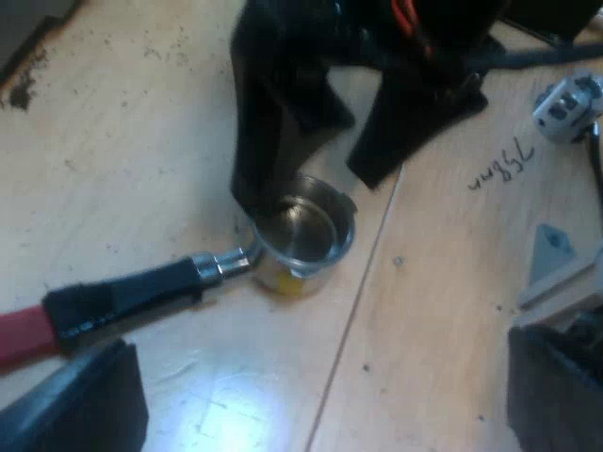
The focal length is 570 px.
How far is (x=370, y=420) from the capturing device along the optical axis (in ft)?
1.002

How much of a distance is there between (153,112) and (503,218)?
23.8cm

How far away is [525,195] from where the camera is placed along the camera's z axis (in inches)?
15.71

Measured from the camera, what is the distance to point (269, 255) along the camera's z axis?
11.36 inches

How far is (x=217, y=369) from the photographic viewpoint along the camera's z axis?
0.299m

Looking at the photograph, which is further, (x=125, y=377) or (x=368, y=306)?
(x=368, y=306)

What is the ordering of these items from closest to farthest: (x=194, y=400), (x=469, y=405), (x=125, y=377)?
1. (x=125, y=377)
2. (x=194, y=400)
3. (x=469, y=405)

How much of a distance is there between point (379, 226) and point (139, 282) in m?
0.152

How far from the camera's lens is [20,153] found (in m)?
0.322

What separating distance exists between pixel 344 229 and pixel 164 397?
0.420ft

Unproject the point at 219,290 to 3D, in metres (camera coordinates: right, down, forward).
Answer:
(-0.050, 0.028, 0.317)

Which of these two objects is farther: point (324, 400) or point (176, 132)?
point (176, 132)

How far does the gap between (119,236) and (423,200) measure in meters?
0.191

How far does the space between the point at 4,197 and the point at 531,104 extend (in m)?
0.367

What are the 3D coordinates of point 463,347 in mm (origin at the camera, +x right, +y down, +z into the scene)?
(90, 63, 337)

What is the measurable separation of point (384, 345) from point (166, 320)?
0.122 metres

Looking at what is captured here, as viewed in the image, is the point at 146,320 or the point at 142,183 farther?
the point at 142,183

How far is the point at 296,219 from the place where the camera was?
325mm

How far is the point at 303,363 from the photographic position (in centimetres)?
31.1

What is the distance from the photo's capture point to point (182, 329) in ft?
0.994

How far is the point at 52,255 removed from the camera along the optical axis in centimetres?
30.3

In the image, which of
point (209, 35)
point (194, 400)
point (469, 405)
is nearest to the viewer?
point (194, 400)

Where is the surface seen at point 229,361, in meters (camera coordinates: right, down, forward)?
(-0.042, 0.064, 0.302)
